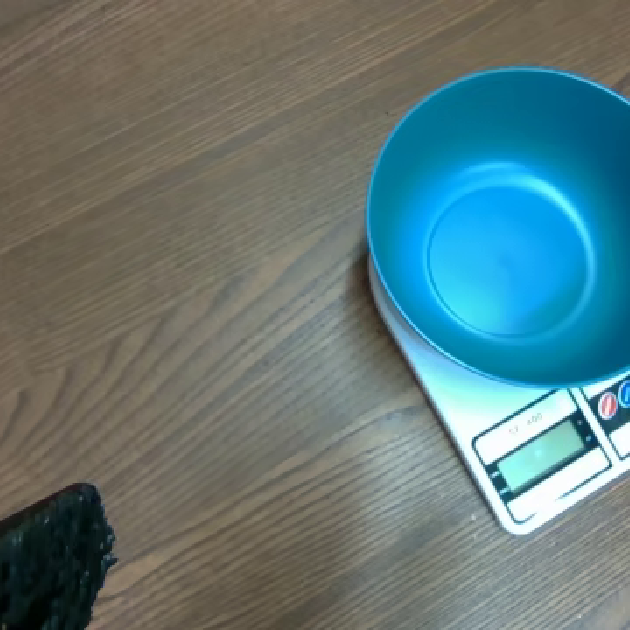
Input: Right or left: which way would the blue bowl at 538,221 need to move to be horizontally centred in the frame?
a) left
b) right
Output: a
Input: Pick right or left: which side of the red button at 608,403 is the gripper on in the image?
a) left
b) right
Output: a
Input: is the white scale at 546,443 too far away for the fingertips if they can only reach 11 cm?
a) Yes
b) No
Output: a
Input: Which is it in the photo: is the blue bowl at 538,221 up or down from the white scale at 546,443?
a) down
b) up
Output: b
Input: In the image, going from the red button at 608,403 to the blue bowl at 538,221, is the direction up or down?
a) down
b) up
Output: b
